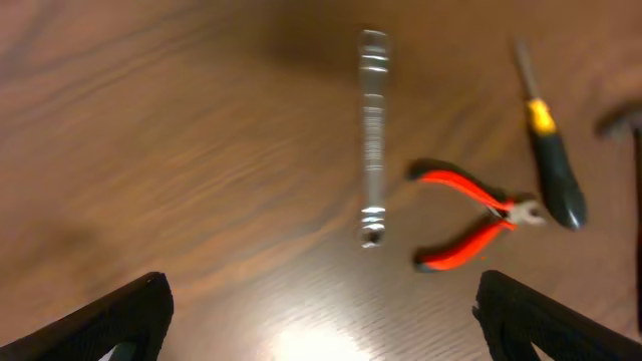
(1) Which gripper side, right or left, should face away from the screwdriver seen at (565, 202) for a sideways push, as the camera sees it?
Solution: left
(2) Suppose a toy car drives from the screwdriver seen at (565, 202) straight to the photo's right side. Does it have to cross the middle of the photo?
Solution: no
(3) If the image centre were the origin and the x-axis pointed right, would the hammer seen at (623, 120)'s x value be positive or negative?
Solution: positive
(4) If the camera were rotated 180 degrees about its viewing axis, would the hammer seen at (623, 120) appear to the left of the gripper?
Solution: yes
